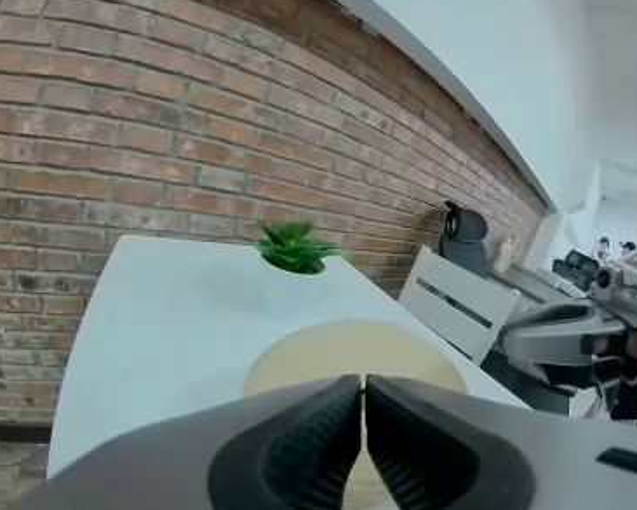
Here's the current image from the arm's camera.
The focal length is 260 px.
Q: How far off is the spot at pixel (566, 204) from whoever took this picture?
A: Somewhere near 188.7 cm.
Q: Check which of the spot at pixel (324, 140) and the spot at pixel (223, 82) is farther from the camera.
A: The spot at pixel (324, 140) sits farther back.
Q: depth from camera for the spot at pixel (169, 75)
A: 47.1 cm, roughly.
